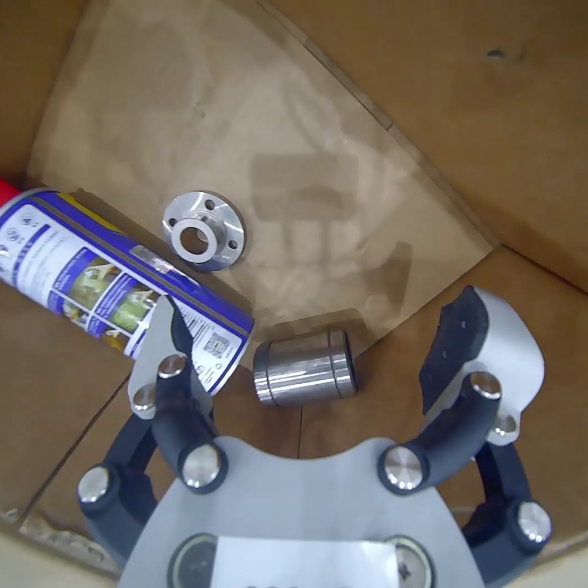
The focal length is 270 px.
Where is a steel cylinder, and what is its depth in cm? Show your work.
Location: (303, 368)
Endpoints: (253, 377), (353, 361)
Span in the image = sqrt((353 - 253)^2 + (377 - 361)^2) = 101 px
Real span ≈ 7.2 cm
Depth = focal length * real span / span in the image = 270 * 7.2 / 101 = 19.2 cm
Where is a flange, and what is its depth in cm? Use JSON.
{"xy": [204, 230], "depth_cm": 16.7}
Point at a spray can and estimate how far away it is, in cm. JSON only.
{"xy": [107, 290], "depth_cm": 14.4}
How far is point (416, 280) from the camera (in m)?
0.20
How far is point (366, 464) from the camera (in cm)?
5.9
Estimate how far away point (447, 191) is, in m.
0.17
